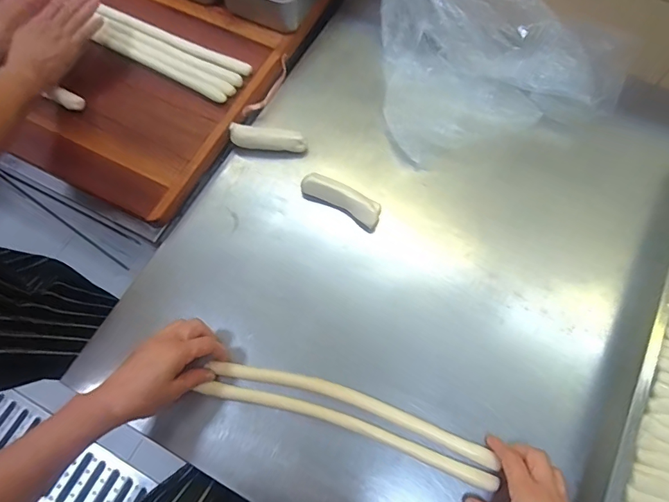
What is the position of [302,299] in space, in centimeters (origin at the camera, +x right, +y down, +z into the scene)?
(-4.2, 6.4, 56.7)

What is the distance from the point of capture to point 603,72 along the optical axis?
2.003ft

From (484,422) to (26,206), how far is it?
3.622 feet

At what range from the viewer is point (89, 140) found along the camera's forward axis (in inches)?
24.93

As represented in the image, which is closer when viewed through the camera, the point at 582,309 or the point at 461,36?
the point at 582,309

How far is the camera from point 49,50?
1.967ft

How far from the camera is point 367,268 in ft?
1.887

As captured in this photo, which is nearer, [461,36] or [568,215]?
[568,215]

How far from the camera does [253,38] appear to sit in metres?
0.701

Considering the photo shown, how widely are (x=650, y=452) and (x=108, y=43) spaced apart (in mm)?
883

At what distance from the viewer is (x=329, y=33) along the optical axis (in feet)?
2.371

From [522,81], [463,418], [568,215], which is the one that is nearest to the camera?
[463,418]

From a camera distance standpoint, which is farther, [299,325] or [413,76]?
[413,76]

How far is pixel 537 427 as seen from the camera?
0.497m

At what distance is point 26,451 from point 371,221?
1.413 feet

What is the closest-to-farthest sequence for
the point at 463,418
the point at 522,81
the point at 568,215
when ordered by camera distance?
the point at 463,418
the point at 568,215
the point at 522,81

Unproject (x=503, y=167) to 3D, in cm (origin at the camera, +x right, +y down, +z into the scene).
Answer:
(23.6, -11.7, 60.2)

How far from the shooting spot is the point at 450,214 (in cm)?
59.5

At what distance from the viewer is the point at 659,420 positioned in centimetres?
45.9

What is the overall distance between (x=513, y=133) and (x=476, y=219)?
141 millimetres

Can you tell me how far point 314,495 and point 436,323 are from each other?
245mm

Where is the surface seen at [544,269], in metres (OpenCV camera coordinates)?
(0.273, 0.025, 0.561)

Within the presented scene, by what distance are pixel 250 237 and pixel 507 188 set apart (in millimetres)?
360
